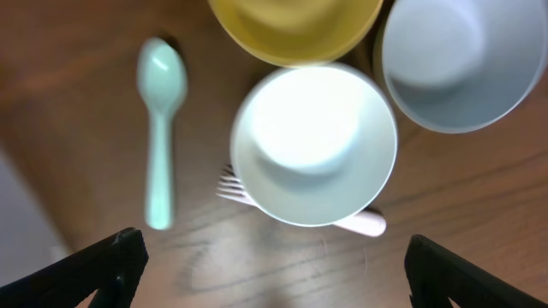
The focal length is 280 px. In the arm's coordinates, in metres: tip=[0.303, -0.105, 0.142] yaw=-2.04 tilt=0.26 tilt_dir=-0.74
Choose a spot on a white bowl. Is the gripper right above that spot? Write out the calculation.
White bowl: pixel (311, 187)
Going straight down, the gripper lands at: (260, 164)
Offset right in the image ≈ 0.045 m
Offset up in the image ≈ -0.023 m
Image right, in the arm's axes = (cos(yaw), sin(yaw)) = (cos(-2.04), sin(-2.04)) = (-0.452, -0.892)
Image up, in the arm's axes = (-sin(yaw), cos(yaw)) = (0.892, -0.452)
Move = offset right × image right + offset up × image up = 0.045 × (-0.452, -0.892) + (-0.023) × (0.892, -0.452) = (-0.041, -0.030) m
New position = tip + move = (0.303, -0.105) + (-0.041, -0.030) = (0.262, -0.135) m
Length of the move = √((-0.041)² + (-0.030)²) = 0.051 m
Lined up (within 0.02 m)? 0.051 ≥ 0.02, so no
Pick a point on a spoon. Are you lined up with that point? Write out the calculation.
Spoon: pixel (163, 84)
Going straight down, the gripper lands at: (260, 164)
Offset right in the image ≈ -0.077 m
Offset up in the image ≈ 0.066 m
Image right, in the arm's axes = (cos(yaw), sin(yaw)) = (cos(-2.04), sin(-2.04)) = (-0.452, -0.892)
Image up, in the arm's axes = (-sin(yaw), cos(yaw)) = (0.892, -0.452)
Move = offset right × image right + offset up × image up = -0.077 × (-0.452, -0.892) + 0.066 × (0.892, -0.452) = (0.094, 0.039) m
New position = tip + move = (0.303, -0.105) + (0.094, 0.039) = (0.397, -0.066) m
Length of the move = √(0.094² + 0.039²) = 0.102 m
Lined up (within 0.02 m)? 0.102 ≥ 0.02, so no
